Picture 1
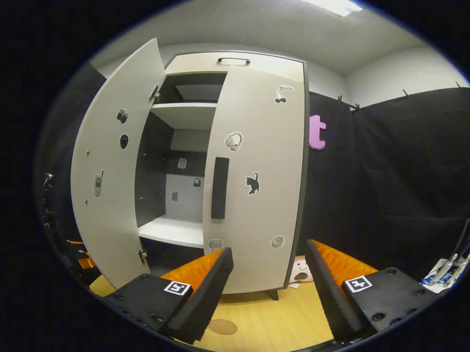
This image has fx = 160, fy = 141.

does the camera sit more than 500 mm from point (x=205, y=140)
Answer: yes
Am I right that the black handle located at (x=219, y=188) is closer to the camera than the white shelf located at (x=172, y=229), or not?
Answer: yes
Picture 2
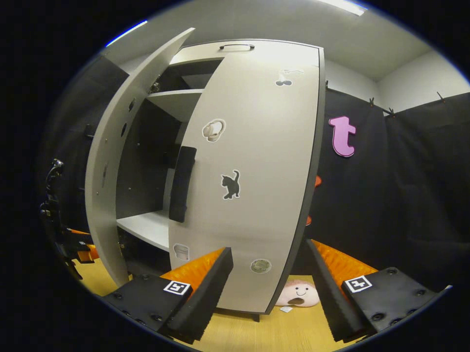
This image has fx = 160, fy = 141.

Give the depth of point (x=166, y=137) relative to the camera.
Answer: 592 mm
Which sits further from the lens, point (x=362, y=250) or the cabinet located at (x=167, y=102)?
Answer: point (x=362, y=250)
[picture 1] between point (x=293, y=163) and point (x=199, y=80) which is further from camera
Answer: point (x=199, y=80)
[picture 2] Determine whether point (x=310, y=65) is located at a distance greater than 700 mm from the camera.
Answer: no
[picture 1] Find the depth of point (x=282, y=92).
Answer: 397 mm
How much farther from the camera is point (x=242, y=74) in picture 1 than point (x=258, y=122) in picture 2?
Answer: 99 mm
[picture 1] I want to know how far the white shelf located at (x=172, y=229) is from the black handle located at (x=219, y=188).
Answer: 292 mm
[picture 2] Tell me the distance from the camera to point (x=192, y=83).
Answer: 534 mm
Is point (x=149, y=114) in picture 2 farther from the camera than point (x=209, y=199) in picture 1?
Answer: yes
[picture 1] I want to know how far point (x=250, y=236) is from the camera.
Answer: 376 mm
